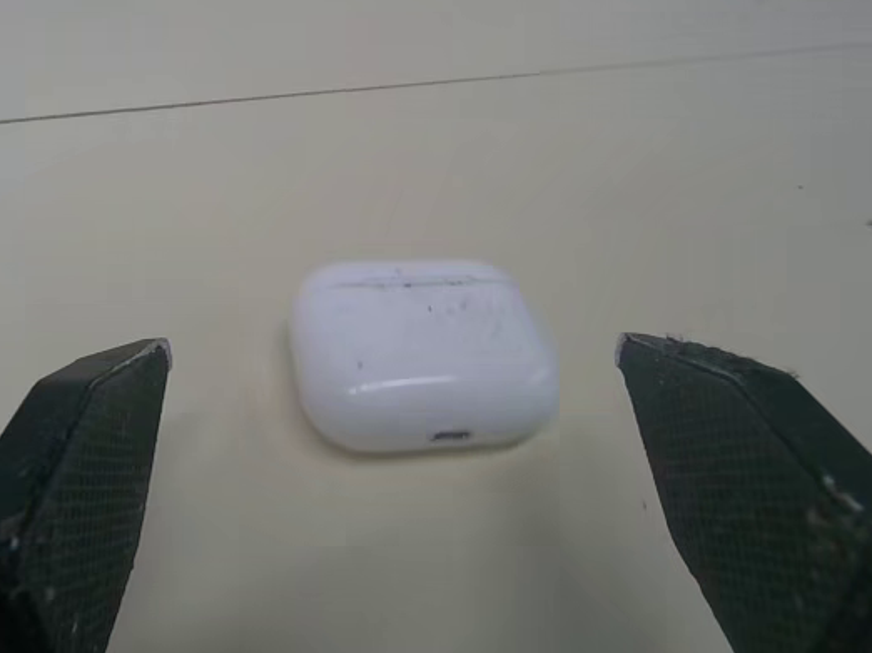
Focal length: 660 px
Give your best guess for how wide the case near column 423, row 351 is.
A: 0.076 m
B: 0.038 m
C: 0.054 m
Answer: C
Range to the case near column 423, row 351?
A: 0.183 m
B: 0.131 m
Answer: B
